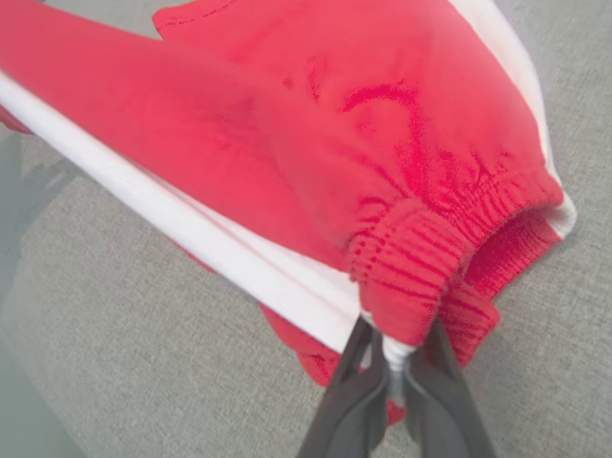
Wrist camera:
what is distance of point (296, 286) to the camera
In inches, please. Estimated at 4.4 in.
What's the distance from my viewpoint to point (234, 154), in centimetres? Around 14.3 cm.
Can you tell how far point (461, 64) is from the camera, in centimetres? 17.7 cm, roughly.
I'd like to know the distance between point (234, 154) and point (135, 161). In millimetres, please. 32 mm
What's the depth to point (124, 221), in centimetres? Point (124, 221) sits about 27.7 cm away.
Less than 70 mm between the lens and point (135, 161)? no
